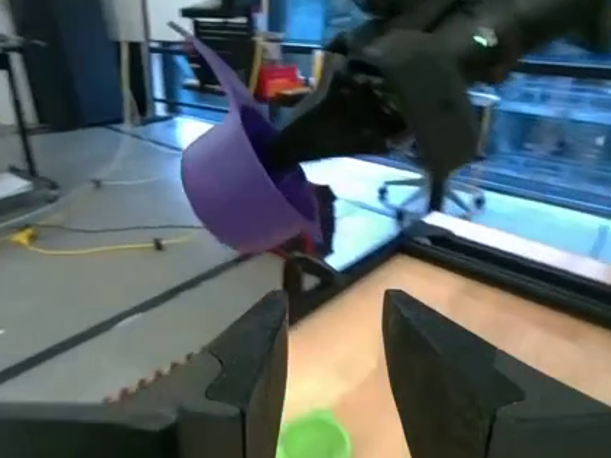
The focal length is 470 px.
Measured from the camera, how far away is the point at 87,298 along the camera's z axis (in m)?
2.048

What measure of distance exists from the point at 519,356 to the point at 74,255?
2399 millimetres

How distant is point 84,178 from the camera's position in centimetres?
348.5

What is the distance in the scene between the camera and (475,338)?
0.079m

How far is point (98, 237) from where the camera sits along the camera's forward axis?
258.9cm

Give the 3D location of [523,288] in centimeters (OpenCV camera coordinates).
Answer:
(27.6, 7.5, 60.2)

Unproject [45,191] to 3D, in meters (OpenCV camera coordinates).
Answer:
(-1.674, -0.242, 2.935)

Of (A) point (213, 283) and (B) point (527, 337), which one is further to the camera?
(A) point (213, 283)

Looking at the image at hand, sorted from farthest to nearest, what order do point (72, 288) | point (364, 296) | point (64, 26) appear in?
point (64, 26), point (72, 288), point (364, 296)

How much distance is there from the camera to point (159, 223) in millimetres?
2789

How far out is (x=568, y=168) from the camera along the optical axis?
2.837 m

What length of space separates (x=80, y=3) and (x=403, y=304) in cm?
460.6

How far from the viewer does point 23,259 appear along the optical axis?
2.340m

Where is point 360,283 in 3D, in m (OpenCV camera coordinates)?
(0.072, 0.073, 0.626)

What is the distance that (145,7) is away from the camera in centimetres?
375.2

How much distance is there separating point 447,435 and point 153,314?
2.035 metres

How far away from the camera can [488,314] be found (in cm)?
56.9

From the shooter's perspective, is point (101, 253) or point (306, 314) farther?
point (101, 253)

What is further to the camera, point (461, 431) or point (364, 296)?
point (364, 296)

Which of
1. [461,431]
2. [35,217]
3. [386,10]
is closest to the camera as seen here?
[461,431]

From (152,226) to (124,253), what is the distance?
0.324m

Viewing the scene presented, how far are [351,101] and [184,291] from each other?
2.014 meters
